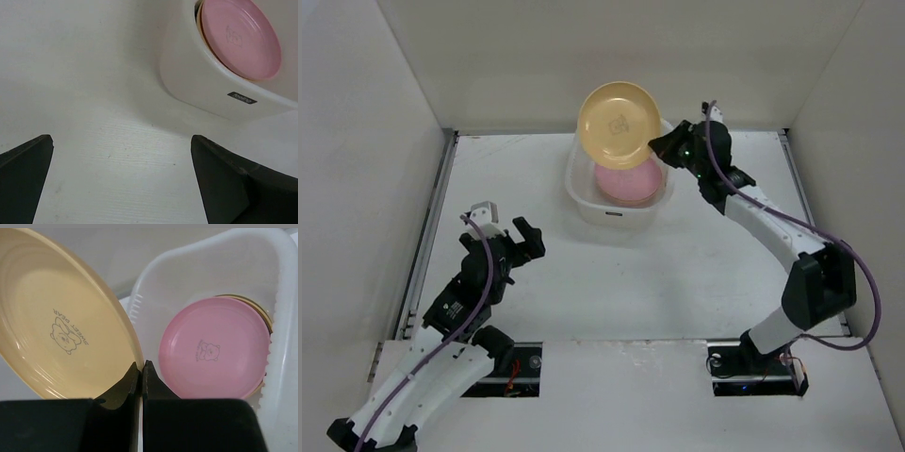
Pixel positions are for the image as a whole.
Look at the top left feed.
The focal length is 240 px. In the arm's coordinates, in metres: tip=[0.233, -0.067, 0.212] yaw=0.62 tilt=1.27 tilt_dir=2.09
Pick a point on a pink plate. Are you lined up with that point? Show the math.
Pink plate: at (240, 33)
Where the gripper would land if it went straight down: (83, 176)
Error right in the image ≈ 0.283 m
Error up in the image ≈ 0.280 m
Image right, in the arm's axes = (cos(yaw), sin(yaw)) = (cos(0.62), sin(0.62)) = (0.814, 0.581)
Image up, in the arm's axes = (-sin(yaw), cos(yaw)) = (-0.581, 0.814)
Move = error right × image right + error up × image up = 0.283 × (0.814, 0.581) + 0.280 × (-0.581, 0.814) = (0.068, 0.392) m
New position = tip + move = (0.233, -0.067) + (0.068, 0.392) = (0.301, 0.325) m
Length of the move = √(0.068² + 0.392²) = 0.398 m
Lined up (within 0.02 m)? 0.398 ≥ 0.02, so no
